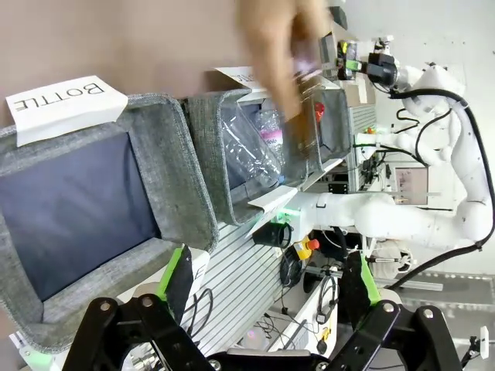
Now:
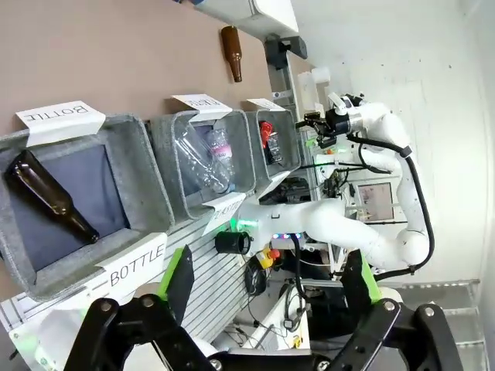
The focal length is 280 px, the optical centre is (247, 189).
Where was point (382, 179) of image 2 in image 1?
[419, 163]
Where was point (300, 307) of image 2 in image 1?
[332, 299]
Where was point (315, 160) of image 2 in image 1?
[356, 139]
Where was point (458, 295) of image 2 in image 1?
[481, 290]
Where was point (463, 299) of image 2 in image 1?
[486, 294]
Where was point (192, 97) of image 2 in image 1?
[241, 71]
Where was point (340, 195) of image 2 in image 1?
[377, 177]
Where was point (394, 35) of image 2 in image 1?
[437, 14]
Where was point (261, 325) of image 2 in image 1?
[293, 320]
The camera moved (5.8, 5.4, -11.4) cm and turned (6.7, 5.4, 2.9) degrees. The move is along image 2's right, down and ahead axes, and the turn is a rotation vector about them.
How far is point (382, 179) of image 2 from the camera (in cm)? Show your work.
Same point in image 1: (419, 163)
Lens distortion: too large to triangulate
Depth ≈ 267.6 cm
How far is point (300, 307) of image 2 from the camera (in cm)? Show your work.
Same point in image 1: (332, 299)
Lens distortion: too large to triangulate
Depth ≈ 130.5 cm
